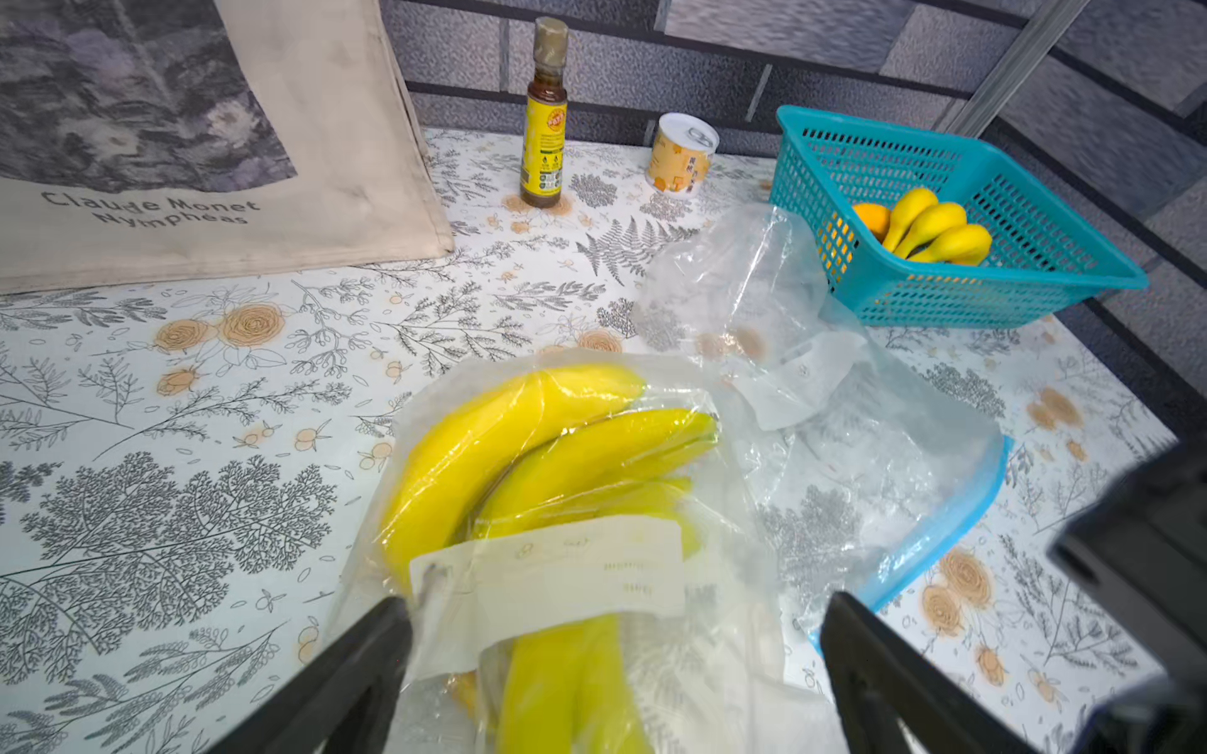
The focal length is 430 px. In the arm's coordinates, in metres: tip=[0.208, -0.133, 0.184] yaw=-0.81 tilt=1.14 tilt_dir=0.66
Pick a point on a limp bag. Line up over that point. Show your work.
Limp bag: pixel (874, 464)
Going straight down, the gripper lands at: (543, 679)
Gap right in the picture ≈ 0.267 m
Gap up in the picture ≈ 0.145 m
Picture right, in the arm's axes = (cos(yaw), sin(yaw)) = (cos(-0.81), sin(-0.81)) = (0.689, -0.724)
Picture up, in the arm's axes = (-sin(yaw), cos(yaw)) = (0.724, 0.689)
Move = gap right × picture right + gap up × picture up = 0.267 × (0.689, -0.724) + 0.145 × (0.724, 0.689) = (0.289, -0.093) m
Target = tip + move = (0.208, -0.133) + (0.289, -0.093) = (0.497, -0.226) m
Distance to move = √(0.289² + (-0.093)²) = 0.304 m
Lined up already (within 0.02 m)? 0.304 ≥ 0.02, so no
